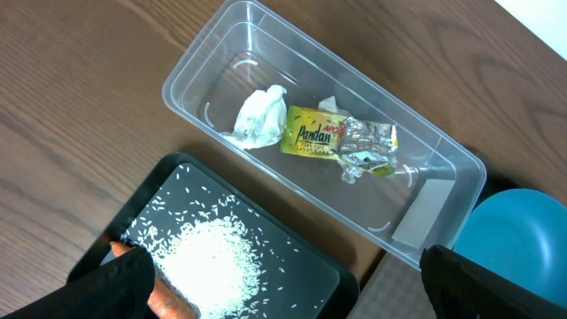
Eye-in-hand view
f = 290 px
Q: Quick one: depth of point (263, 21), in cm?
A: 28.8
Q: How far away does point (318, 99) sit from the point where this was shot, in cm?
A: 37.4
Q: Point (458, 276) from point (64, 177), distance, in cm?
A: 39.3
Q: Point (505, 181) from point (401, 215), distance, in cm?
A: 17.5
